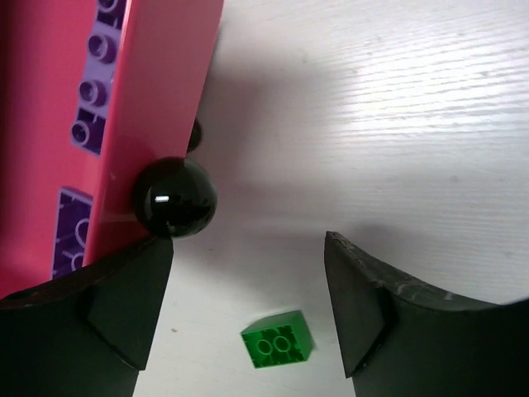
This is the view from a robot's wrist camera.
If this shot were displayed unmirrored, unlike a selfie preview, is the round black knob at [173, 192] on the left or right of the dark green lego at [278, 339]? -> Left.
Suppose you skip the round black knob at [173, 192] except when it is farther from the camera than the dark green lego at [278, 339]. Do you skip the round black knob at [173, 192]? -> Yes.
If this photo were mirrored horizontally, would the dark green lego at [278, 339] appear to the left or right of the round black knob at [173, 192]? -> Left.
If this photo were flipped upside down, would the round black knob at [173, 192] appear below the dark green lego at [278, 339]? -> Yes.
